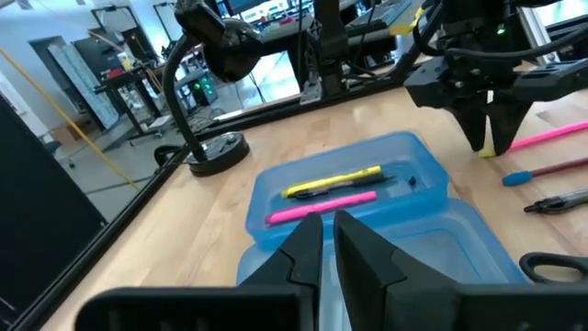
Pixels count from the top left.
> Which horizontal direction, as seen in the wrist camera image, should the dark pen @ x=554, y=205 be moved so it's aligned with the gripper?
left
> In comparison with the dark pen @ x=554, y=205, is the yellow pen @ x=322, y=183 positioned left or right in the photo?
left
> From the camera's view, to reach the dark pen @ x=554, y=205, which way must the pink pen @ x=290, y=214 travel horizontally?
right
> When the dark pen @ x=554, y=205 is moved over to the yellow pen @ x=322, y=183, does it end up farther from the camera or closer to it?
farther
